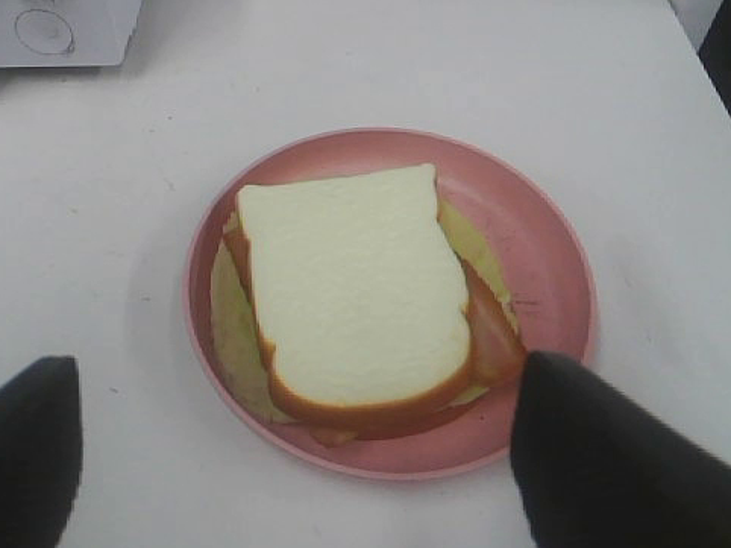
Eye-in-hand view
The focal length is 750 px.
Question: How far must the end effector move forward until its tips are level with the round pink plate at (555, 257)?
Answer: 25.9 cm

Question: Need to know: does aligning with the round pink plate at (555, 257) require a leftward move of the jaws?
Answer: Nope

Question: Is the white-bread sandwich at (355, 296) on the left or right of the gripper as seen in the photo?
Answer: Right

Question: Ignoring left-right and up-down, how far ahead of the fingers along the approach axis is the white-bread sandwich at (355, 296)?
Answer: 20.8 cm

